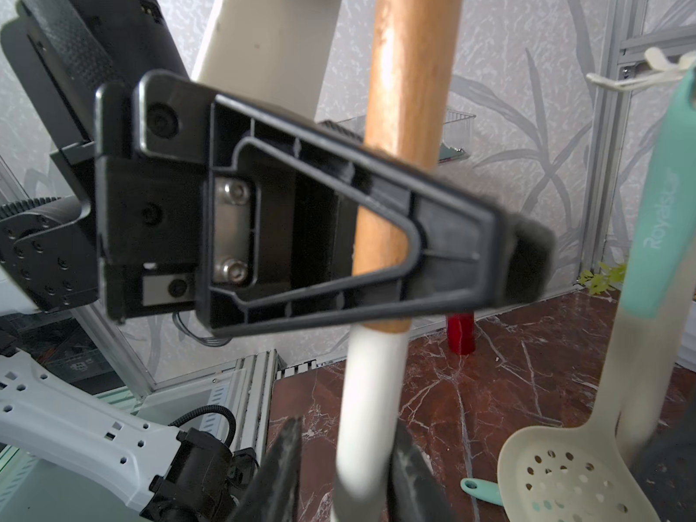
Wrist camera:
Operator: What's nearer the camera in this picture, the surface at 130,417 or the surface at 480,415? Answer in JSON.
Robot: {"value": "surface at 130,417"}
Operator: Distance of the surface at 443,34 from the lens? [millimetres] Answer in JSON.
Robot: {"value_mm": 64}
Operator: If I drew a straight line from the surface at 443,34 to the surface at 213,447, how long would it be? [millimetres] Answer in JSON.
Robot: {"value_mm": 421}
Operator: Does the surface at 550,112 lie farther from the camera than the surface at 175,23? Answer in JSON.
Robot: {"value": true}
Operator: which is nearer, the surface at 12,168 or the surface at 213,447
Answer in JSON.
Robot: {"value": "surface at 213,447"}
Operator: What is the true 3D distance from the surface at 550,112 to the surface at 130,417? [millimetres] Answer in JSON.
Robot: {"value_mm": 768}
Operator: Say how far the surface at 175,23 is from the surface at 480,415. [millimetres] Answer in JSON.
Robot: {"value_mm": 693}
